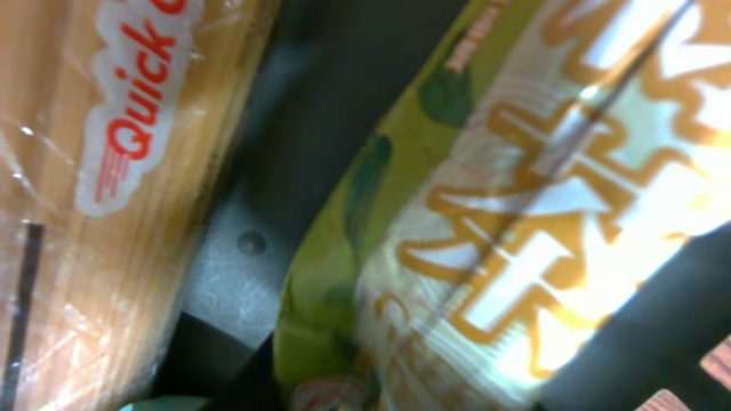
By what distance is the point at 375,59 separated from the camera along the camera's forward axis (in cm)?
8.3

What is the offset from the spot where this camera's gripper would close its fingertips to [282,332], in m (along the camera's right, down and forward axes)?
(-0.017, -0.007, -0.017)

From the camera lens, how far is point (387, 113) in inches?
3.31

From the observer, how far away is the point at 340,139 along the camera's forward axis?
8.9 cm

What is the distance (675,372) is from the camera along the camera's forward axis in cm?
10.4

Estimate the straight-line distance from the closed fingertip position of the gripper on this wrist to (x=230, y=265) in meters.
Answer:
0.040

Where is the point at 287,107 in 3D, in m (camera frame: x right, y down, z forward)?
(-0.019, -0.023, 0.086)

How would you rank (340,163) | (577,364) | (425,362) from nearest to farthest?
(425,362) < (340,163) < (577,364)

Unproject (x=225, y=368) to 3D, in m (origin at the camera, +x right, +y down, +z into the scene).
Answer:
(-0.042, 0.048, 0.108)

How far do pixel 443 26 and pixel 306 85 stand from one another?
0.033 m

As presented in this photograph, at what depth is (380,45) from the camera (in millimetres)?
82

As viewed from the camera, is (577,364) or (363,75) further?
(577,364)

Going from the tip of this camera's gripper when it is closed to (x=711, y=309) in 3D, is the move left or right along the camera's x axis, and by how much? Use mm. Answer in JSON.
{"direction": "right", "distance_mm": 97}

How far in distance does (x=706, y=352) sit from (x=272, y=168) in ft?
0.416

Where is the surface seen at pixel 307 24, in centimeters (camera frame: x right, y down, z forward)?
(-1.3, -3.9, 8.0)

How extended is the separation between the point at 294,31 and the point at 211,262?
2.41 inches

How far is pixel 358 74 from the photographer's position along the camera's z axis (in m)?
0.084

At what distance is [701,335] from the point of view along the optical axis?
10.3 centimetres

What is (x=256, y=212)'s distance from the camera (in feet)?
0.308

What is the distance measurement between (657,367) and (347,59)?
12.2 centimetres

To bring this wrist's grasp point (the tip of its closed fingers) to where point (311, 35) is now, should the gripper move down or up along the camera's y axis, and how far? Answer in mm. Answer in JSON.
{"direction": "up", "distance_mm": 71}

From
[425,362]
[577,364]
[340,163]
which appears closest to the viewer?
[425,362]

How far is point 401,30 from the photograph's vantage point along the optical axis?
0.081 meters

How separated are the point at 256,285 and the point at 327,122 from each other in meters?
0.048

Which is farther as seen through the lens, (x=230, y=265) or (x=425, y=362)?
(x=230, y=265)

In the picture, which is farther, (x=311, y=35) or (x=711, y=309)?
(x=711, y=309)
